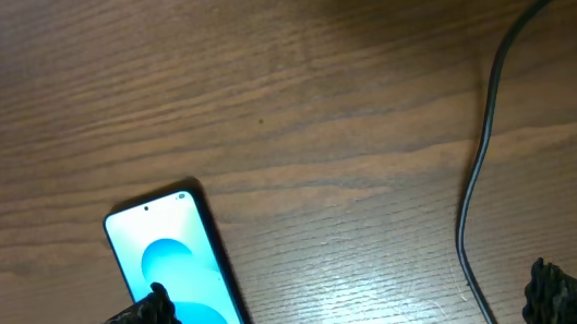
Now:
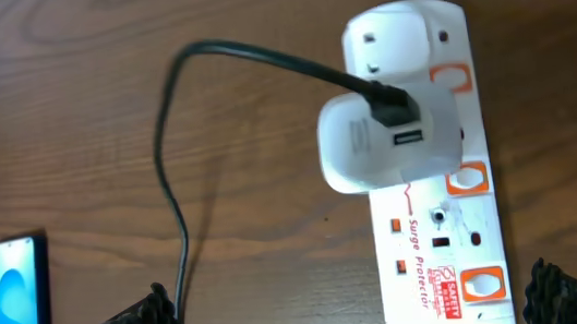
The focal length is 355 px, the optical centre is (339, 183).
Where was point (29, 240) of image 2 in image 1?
[184, 194]
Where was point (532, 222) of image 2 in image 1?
out of view
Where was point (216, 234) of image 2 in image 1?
[499, 127]
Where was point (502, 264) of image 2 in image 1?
out of view
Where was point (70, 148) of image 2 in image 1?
[213, 57]
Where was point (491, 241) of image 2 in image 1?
out of view
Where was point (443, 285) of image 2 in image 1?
out of view
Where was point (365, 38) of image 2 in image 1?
out of view
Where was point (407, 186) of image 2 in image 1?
out of view
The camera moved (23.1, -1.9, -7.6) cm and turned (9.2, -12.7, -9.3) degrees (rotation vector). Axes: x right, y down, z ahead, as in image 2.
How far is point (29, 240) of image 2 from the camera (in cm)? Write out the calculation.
Match in image 1: (184, 194)
Lens distortion: small
Without the rotation = (184, 194) rotated by (-9.2, 12.7, 9.3) degrees = (265, 231)
Shift in x = 265 - 29 = 236 px
Pixels from centre = 265 - 339 = -74 px
Depth = (focal length · move right - pixels from centre · move ahead) / shift = (355 · 23.1 - (-74) · (-7.6)) / 236 = (8200.5 - 562.4) / 236 = 7638.1 / 236 = 32.4 cm
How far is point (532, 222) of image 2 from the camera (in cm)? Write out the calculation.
Match in image 1: out of view, so can't triangulate
Estimated depth ≈ 19.2 cm
